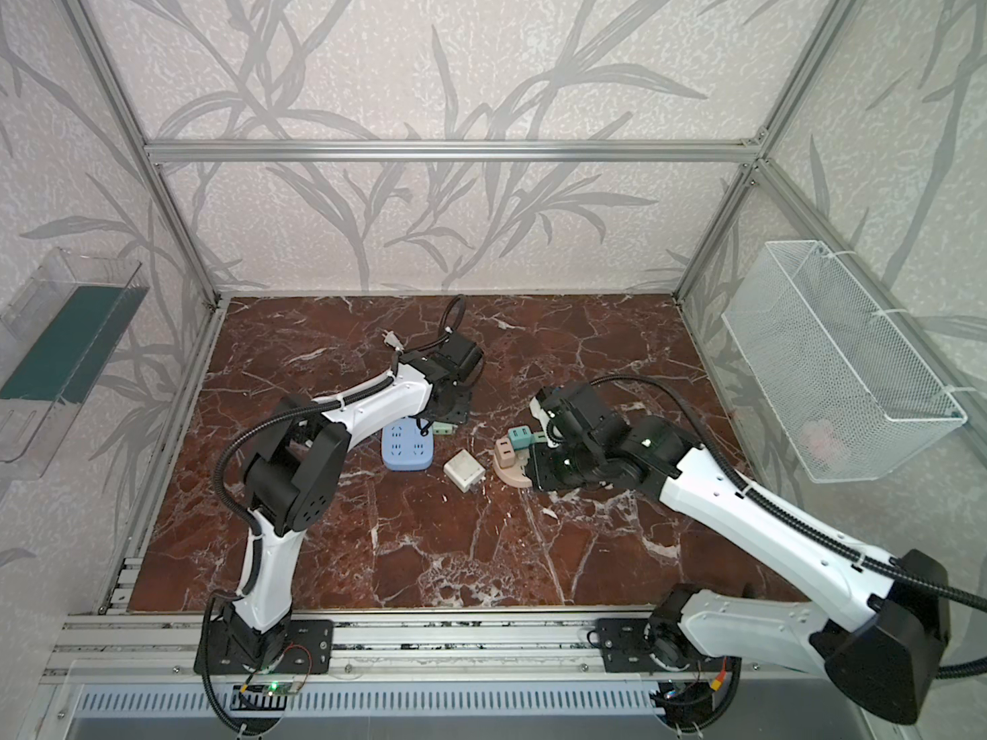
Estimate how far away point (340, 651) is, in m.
0.759
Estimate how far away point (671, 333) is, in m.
1.170
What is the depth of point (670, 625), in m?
0.652
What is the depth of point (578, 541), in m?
0.863
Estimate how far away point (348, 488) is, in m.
0.919
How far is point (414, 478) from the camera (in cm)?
93.6
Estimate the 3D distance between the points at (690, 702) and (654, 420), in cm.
49.0
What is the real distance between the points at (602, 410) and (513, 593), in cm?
39.7
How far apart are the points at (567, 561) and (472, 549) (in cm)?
16.1
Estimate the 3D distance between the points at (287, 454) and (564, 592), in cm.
53.9
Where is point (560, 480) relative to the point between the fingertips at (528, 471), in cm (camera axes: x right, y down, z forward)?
2.3, -1.7, -10.3
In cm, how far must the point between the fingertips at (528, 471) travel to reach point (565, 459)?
13.5
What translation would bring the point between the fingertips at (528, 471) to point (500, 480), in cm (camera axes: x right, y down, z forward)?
-2.2, 5.5, 14.5
